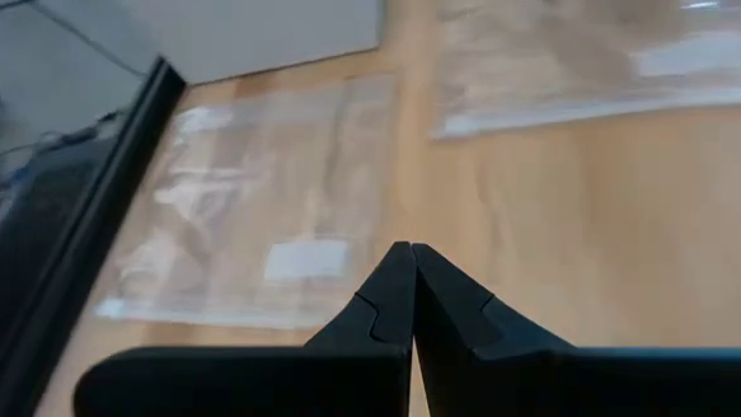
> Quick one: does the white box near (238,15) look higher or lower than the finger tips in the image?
higher
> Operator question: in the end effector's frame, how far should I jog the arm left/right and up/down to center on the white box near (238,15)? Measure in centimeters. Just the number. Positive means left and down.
9.8, -7.1
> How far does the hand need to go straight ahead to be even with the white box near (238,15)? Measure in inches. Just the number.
7.1
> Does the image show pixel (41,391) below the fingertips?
yes
